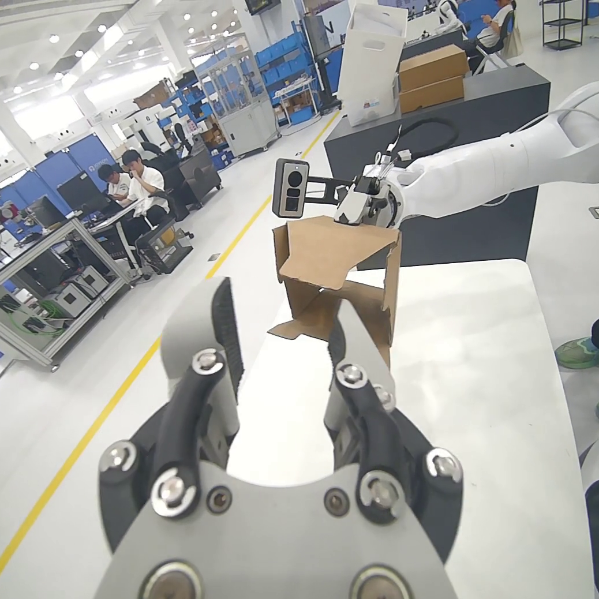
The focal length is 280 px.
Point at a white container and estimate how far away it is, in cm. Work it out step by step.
Position in the image: (373, 70)
Edges: (342, 61), (397, 68)
Apparent span = √((397 − 342)² + (68 − 61)²) = 55 px
Real span ≈ 19.8 cm
Distance from the camera = focal length × real span ÷ apparent span = 280 × 19.8 ÷ 55 = 100.8 cm
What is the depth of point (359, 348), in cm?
10.0
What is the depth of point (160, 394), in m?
1.732
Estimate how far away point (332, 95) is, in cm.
580.2
